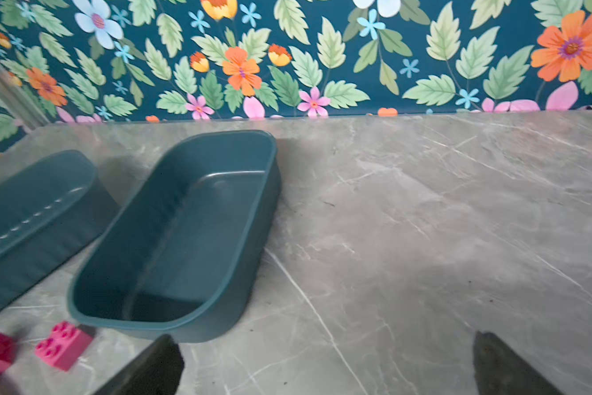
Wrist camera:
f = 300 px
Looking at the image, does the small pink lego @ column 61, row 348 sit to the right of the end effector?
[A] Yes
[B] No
[B]
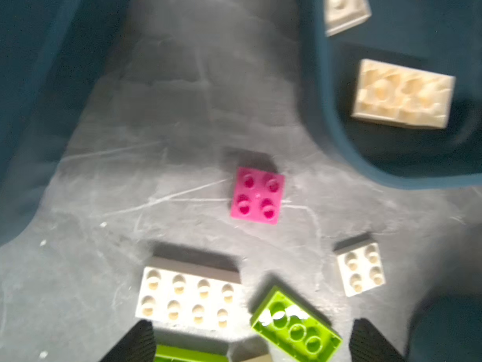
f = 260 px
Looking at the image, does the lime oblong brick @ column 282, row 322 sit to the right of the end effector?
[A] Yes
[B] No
[A]
